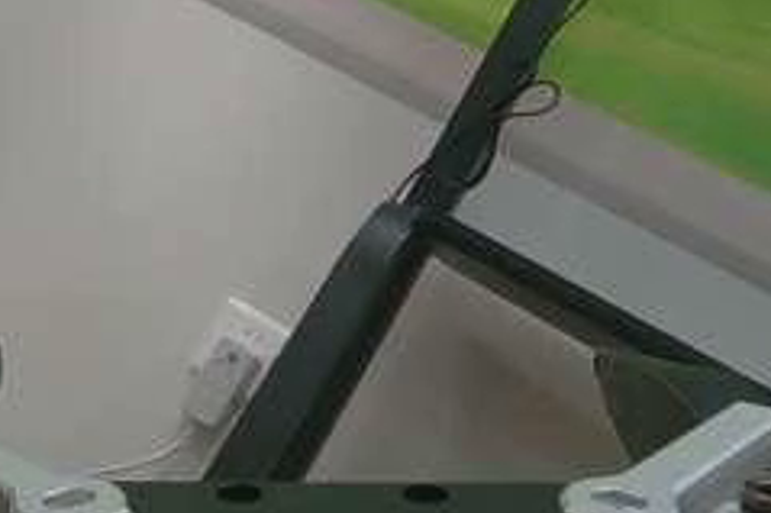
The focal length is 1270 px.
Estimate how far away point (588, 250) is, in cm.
122.1
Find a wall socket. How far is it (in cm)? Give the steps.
Location: (237, 350)
Endpoints: (192, 421), (261, 312)
Size in the image = √((261 - 192)² + (421 - 312)²) = 129 px
True size ≈ 12.6 cm
Depth = focal length · true size / size in the image = 1270 · 12.6 / 129 = 124.0 cm
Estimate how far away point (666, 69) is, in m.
1.24
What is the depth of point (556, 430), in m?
1.19
